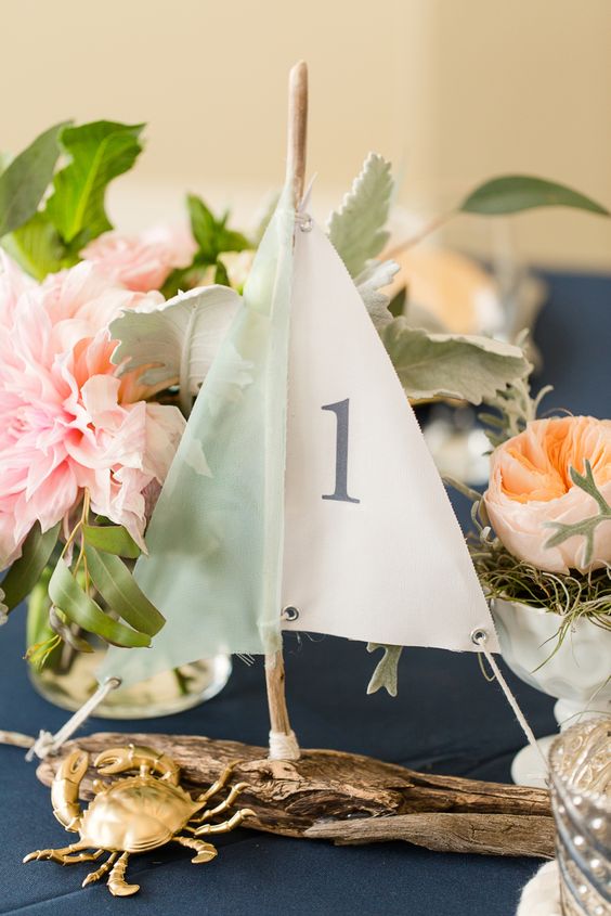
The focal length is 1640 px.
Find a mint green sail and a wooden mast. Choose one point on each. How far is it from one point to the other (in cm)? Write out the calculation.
Mint green sail: at (223, 489), depth ~ 78.0 cm
Wooden mast: at (293, 180), depth ~ 74.9 cm
Gap across the image ~ 14.6 cm
Depth gap = 78.0 - 74.9 = 3.1 cm
Total distance = sqrt(gap across the image**2 + depth gap**2) = sqrt(14.6**2 + 3.1**2) = 14.9 cm
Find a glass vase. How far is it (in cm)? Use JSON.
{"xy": [120, 702], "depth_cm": 90.7}
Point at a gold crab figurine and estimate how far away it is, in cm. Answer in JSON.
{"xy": [134, 812], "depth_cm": 77.4}
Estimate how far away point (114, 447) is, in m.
0.75
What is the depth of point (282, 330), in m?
0.76
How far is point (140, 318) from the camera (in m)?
0.75
